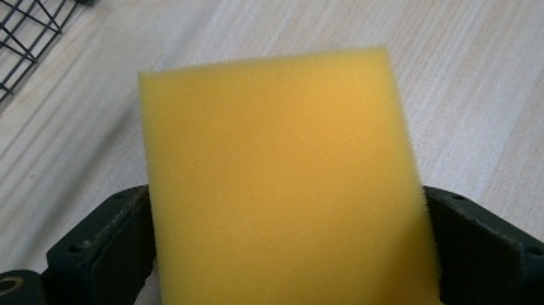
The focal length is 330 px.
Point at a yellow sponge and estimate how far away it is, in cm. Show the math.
Position in the image: (296, 263)
Edges: (156, 232), (424, 202)
Span in pixels = sqrt((424 - 156)^2 + (232 - 202)^2) = 270 px
True span: about 6.8 cm
Distance from the camera = focal length * true span / span in pixels = 330 * 6.8 / 270 = 8.3 cm
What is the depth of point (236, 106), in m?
0.083
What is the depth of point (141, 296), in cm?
9.8
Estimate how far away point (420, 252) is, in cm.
8.1
